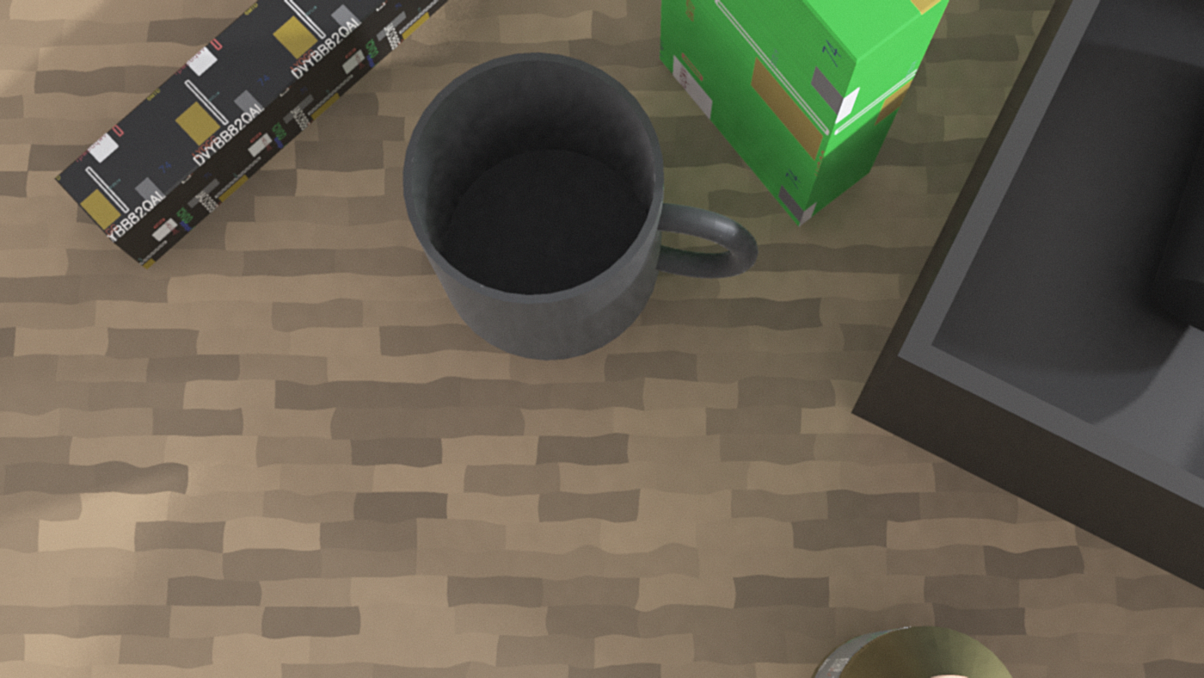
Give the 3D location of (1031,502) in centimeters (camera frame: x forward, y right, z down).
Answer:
(62.9, 16.7, 6.4)

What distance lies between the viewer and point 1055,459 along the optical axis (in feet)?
1.791

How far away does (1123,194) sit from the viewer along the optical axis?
2.138ft

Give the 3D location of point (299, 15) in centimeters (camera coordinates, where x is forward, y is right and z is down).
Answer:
(63.1, -11.8, -12.6)

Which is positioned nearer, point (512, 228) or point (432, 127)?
point (432, 127)

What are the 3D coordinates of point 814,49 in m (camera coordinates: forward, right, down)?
(0.501, 0.066, -0.090)

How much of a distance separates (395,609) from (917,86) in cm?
29.9

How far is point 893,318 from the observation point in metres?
0.647

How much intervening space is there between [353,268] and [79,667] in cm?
18.8

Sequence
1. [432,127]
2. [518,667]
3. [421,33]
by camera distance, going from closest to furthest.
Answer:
[432,127], [518,667], [421,33]

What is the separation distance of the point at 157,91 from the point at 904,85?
28.5 centimetres

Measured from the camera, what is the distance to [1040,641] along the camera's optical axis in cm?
62.0

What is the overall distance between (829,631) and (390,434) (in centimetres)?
18.8

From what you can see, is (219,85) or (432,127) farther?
(219,85)

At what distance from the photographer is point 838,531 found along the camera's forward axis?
0.631 m

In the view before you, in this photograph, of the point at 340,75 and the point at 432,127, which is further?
the point at 340,75

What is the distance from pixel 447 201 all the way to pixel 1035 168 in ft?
0.780

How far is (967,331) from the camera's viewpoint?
25.28 inches

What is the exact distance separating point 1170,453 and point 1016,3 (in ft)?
0.639

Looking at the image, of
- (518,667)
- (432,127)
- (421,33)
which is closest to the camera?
(432,127)

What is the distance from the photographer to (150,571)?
2.080 ft

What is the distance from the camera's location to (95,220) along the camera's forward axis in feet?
2.024

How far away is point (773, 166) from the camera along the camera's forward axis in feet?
2.060
